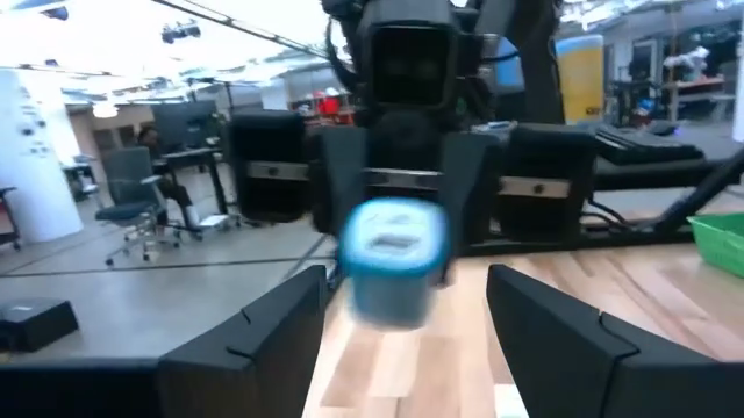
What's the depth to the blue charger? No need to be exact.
roughly 115 millimetres
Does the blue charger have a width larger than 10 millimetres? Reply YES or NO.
YES
